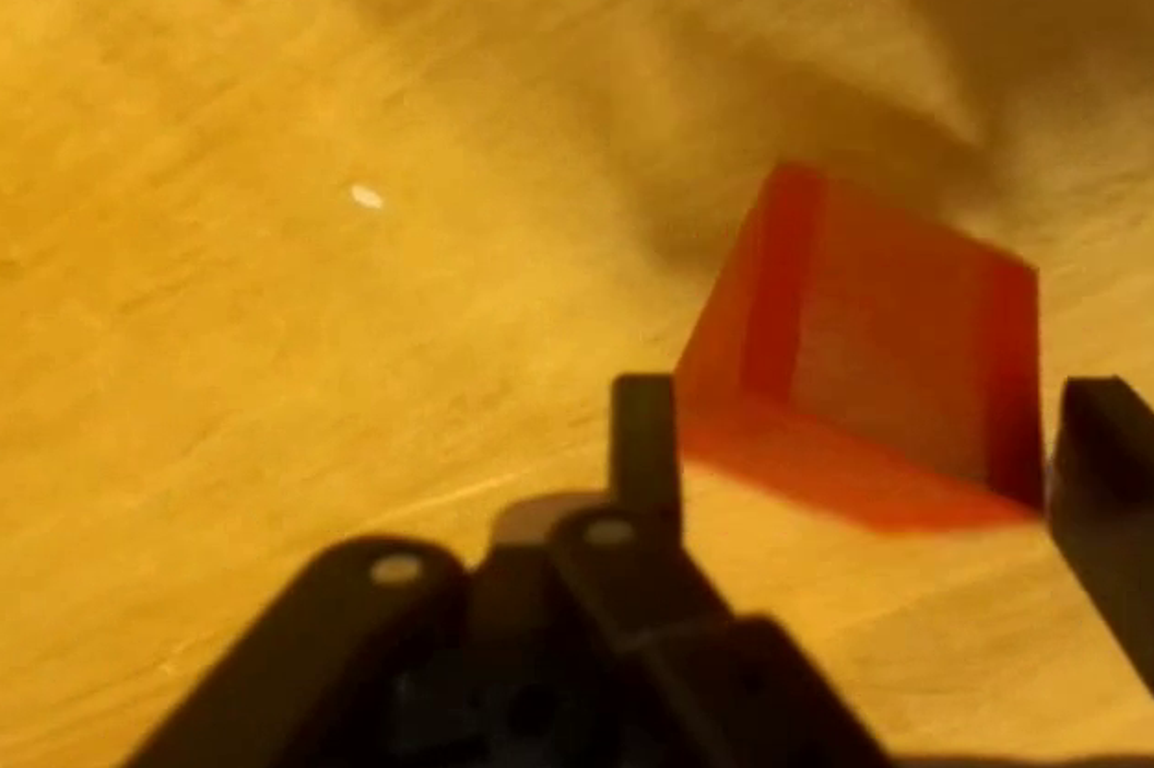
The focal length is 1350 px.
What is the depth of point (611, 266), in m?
0.222
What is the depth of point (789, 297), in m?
0.171
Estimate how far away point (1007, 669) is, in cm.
28.3
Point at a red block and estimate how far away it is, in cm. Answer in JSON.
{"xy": [856, 380], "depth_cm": 16.7}
